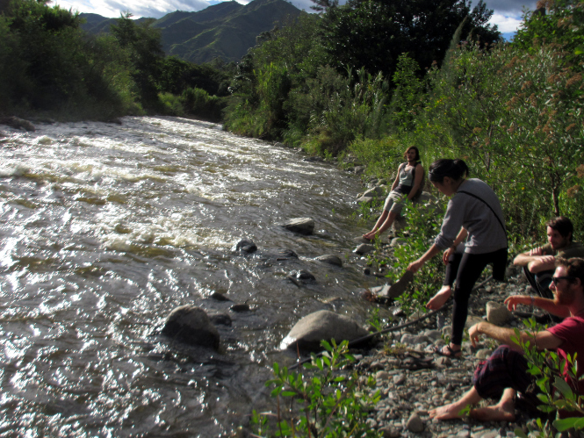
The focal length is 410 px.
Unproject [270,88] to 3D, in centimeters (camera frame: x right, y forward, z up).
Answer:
(-126, 2443, 789)

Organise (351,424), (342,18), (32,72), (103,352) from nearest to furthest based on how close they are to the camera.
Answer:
1. (351,424)
2. (103,352)
3. (32,72)
4. (342,18)

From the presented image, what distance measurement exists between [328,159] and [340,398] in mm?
15103

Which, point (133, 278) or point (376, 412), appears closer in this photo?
point (376, 412)

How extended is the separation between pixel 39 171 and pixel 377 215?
7.50m

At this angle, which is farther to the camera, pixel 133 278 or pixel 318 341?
pixel 133 278

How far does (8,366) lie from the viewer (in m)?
3.29

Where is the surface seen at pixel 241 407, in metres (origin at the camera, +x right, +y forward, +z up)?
(-0.39, 3.16, -1.44)

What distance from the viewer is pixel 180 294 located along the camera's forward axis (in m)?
4.81

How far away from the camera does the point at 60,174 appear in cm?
920

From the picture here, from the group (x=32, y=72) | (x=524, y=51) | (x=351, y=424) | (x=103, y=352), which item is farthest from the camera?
(x=32, y=72)

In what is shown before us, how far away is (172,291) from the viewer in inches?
190

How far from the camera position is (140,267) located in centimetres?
530

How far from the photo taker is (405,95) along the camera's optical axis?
14.8 m

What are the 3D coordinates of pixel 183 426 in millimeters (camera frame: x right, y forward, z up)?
(-763, 2922, -1453)

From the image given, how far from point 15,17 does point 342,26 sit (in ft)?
51.8

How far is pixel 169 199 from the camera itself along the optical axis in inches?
328

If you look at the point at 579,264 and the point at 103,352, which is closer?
the point at 579,264

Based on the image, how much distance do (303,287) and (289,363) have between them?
164 cm

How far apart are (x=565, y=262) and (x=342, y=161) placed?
42.5 ft

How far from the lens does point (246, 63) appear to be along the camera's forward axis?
127 feet

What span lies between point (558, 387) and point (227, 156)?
14390 millimetres

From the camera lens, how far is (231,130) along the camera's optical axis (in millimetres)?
29001
